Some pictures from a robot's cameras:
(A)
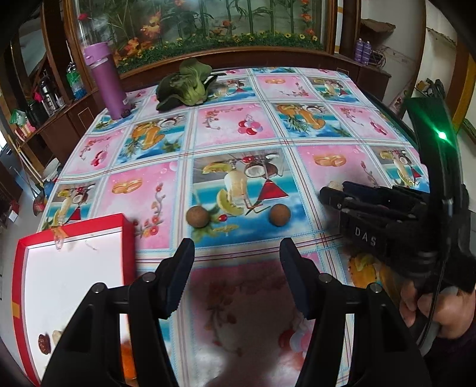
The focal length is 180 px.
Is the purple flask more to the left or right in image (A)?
left

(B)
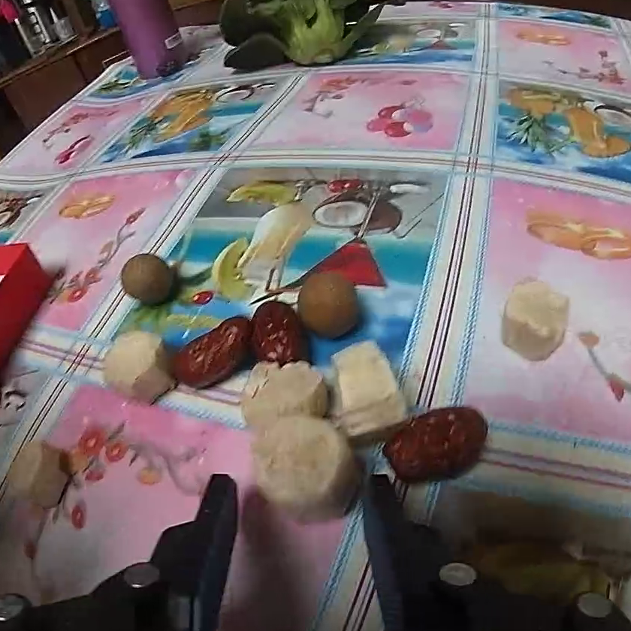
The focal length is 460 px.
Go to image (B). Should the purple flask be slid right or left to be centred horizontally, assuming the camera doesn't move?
right

